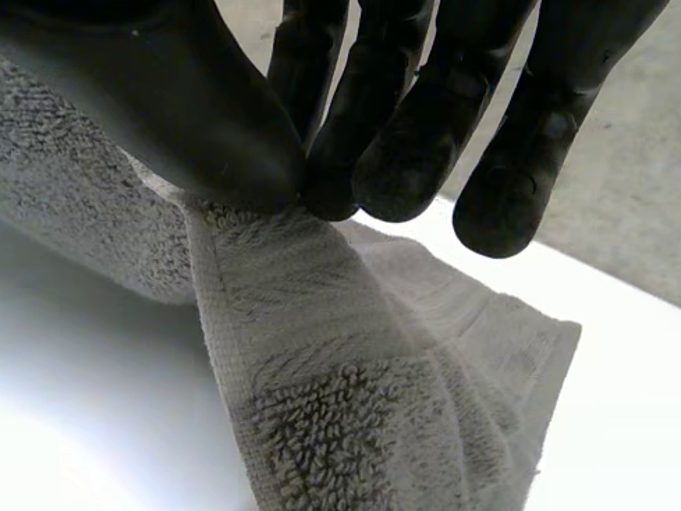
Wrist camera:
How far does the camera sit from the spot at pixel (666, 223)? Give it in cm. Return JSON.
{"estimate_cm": 55.5}
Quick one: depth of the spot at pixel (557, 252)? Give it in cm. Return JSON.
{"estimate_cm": 61.0}
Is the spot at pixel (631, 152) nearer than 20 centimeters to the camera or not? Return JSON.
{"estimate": false}
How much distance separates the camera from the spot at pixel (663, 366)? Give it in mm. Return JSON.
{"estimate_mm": 433}
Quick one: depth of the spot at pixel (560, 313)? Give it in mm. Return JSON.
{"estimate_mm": 468}
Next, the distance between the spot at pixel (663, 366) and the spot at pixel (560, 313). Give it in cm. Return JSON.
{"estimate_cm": 8.4}
